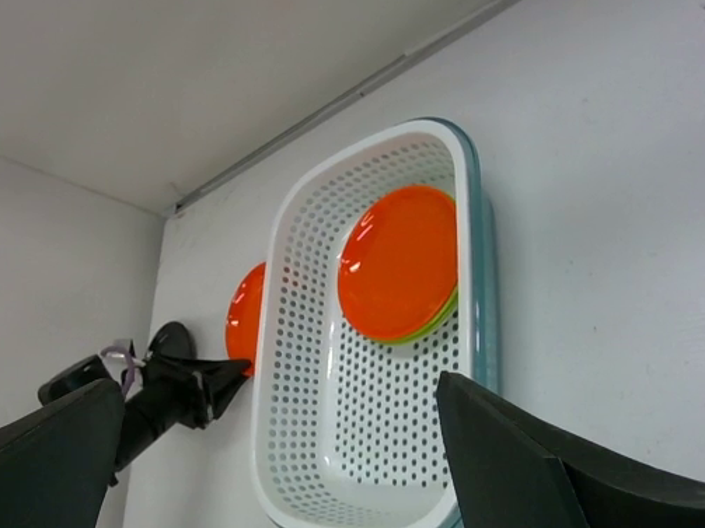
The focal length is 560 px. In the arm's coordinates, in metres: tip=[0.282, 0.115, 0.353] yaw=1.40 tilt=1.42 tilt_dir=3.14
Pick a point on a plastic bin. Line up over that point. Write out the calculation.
Plastic bin: at (369, 527)
Spot straight below the gripper: (676, 501)
Error right in the image ≈ -0.189 m
Error up in the image ≈ -0.003 m
Image right, in the arm's axes = (cos(yaw), sin(yaw)) = (cos(1.40), sin(1.40)) = (0.170, 0.985)
Image up, in the arm's axes = (-sin(yaw), cos(yaw)) = (-0.985, 0.170)
Move = error right · image right + error up · image up = -0.189 · (0.170, 0.985) + (-0.003) · (-0.985, 0.170) = (-0.029, -0.187) m
Target = tip + move = (0.282, 0.115) + (-0.029, -0.187) = (0.253, -0.072) m
Distance to move = √((-0.029)² + (-0.187)²) = 0.189 m
Lined up already (within 0.02 m)? 0.189 ≥ 0.02, so no
